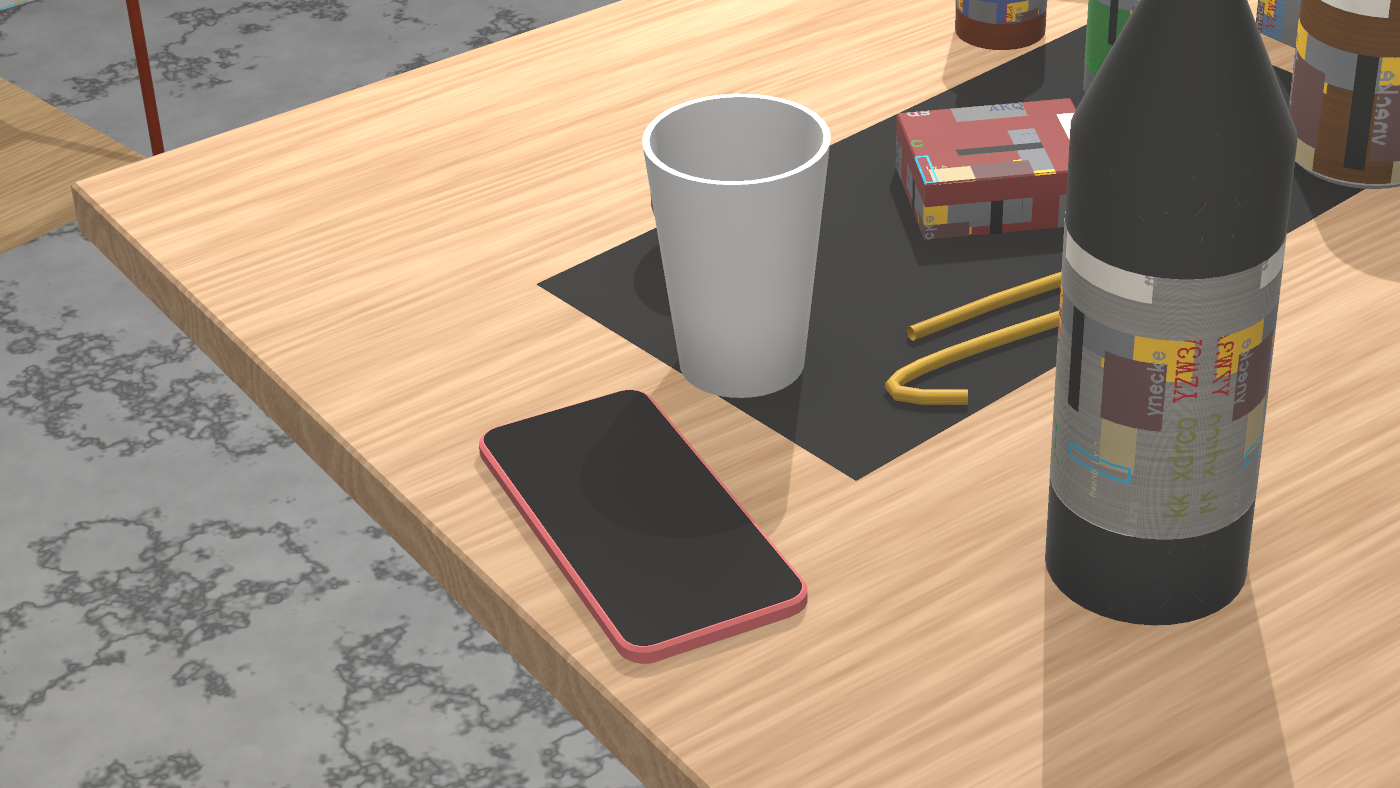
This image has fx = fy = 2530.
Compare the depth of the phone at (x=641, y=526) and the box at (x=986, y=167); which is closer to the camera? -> the phone
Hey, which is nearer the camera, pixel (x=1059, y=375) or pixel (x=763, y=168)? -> pixel (x=1059, y=375)
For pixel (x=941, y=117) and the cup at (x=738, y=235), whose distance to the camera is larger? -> pixel (x=941, y=117)
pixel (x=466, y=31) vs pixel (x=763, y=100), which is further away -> pixel (x=466, y=31)
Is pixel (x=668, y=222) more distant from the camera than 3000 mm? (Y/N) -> N
